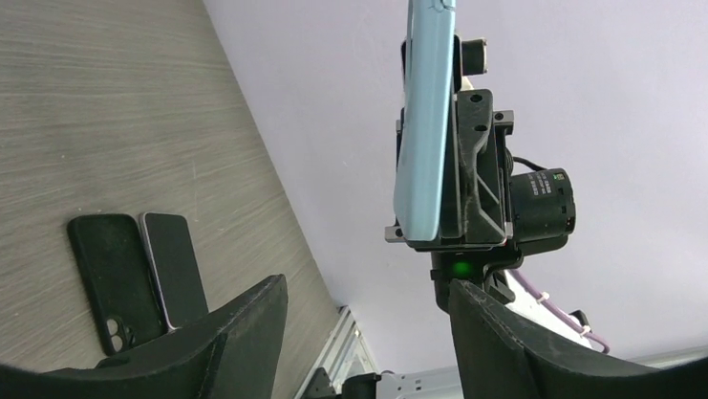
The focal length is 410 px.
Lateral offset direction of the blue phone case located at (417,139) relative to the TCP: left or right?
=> Right
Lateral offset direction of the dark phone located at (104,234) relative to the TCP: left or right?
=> Left
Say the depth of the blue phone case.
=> 5.9 inches
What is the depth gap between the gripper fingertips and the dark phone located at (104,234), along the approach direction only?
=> 7.9 inches
